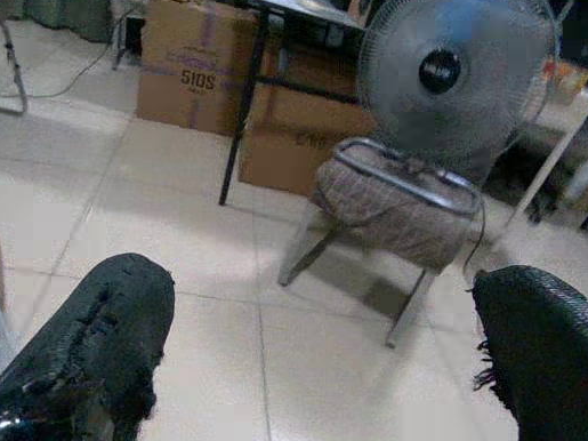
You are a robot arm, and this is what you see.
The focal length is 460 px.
Q1. From where this photo was taken, how far away is the fan seen at (443, 75)? (Unit: centimetres)
A1. 103.9 centimetres

Q2. From where this photo was taken, how far away is point (473, 106)? (Unit: centimetres)
A2. 106.4 centimetres

Q3. From where this photo was taken, how far away is point (88, 307)? (Unit: centimetres)
A3. 7.2 centimetres

Q4. From where this photo was taken, how far away is point (460, 126)? (Unit: centimetres)
A4. 110.1 centimetres

Q5. From where this photo was taken, how far away is point (533, 10)? (Unit: centimetres)
A5. 105.6 centimetres

Q6. From where this photo was taken, how far away is point (396, 343)? (Unit: centimetres)
A6. 123.4 centimetres

